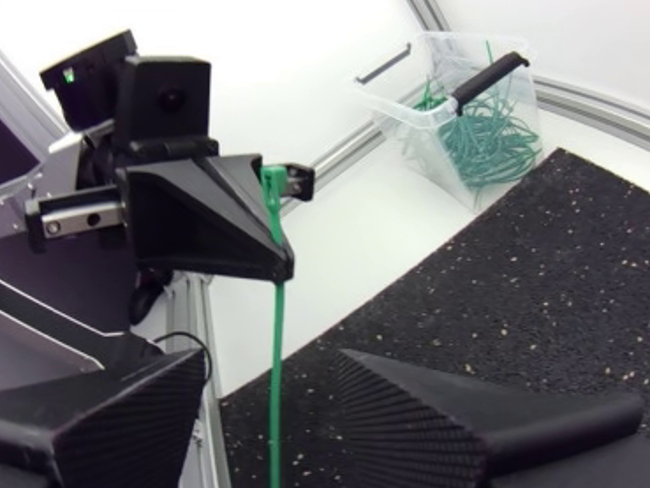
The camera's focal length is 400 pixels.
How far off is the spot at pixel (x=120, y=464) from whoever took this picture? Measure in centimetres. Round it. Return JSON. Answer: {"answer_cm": 5}
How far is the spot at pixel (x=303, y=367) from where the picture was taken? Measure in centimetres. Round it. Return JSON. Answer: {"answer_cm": 47}
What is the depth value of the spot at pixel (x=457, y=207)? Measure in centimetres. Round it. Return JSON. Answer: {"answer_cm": 54}
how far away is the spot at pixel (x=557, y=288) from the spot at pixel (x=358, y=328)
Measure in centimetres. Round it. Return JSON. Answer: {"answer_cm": 24}
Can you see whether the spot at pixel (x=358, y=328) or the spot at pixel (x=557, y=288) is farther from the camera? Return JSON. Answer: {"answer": "spot at pixel (x=358, y=328)"}
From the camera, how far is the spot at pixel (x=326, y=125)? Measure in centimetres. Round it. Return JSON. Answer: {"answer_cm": 78}
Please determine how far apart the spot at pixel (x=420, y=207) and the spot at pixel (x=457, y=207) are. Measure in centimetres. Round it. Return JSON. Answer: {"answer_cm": 6}
